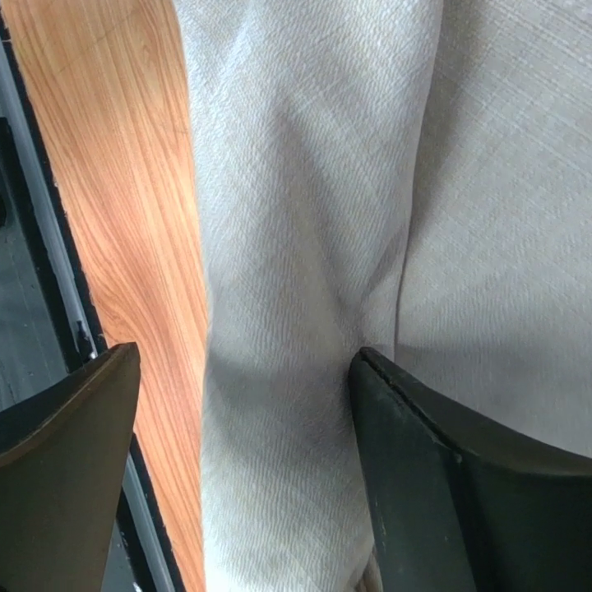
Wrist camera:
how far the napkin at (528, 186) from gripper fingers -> Roughly 8 cm.
